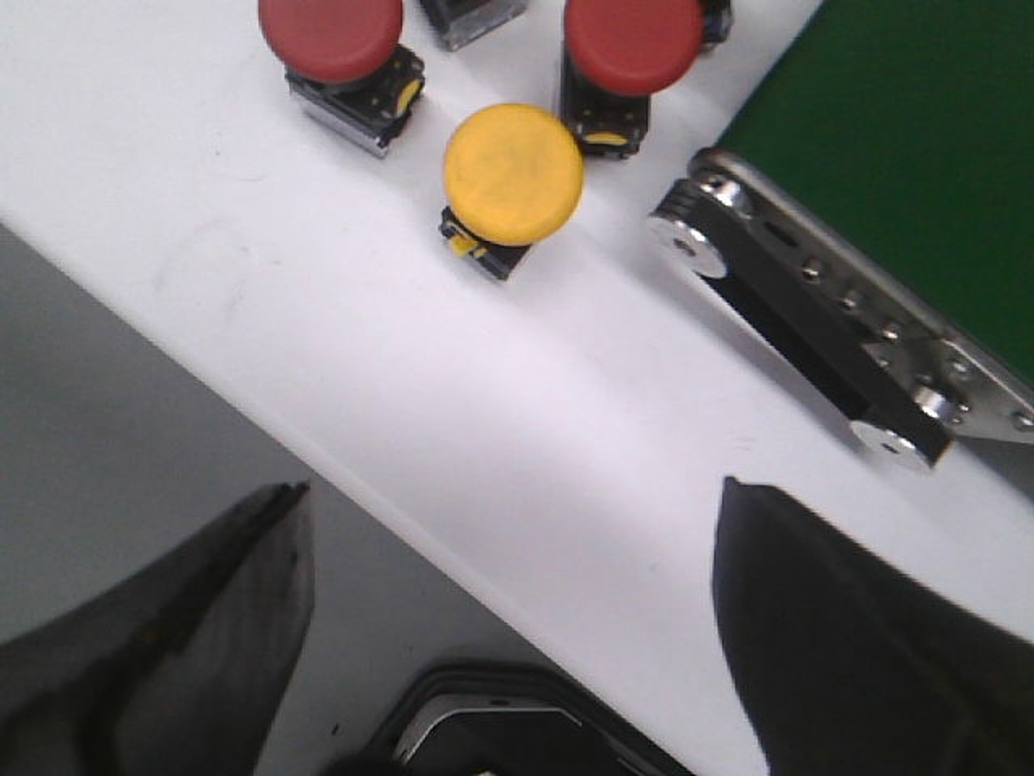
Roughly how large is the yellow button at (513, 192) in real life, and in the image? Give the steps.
Real span ≈ 3.7 cm
Edges: (513, 104), (513, 244)
Span in pixels = 244 − 104 = 140 px
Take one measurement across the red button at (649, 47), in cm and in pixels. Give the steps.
Real span ≈ 3.6 cm
Edges: (567, 47), (700, 47)
Span in pixels = 700 − 567 = 133 px
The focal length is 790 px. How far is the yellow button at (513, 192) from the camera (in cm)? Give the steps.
Distance from the camera = focal length × real span ÷ span in pixels = 790 × 3.7 ÷ 140 = 20.9 cm
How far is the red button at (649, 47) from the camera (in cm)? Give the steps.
Distance from the camera = focal length × real span ÷ span in pixels = 790 × 3.6 ÷ 133 = 21.4 cm
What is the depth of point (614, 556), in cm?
28.1
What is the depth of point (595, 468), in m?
0.282
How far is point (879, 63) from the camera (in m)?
0.225
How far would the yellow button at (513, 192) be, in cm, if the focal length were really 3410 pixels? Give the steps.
Distance from the camera = focal length × real span ÷ span in pixels = 3410 × 3.7 ÷ 140 = 90.1 cm
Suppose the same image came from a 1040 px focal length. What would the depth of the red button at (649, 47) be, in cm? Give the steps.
Distance from the camera = focal length × real span ÷ span in pixels = 1040 × 3.6 ÷ 133 = 28.2 cm
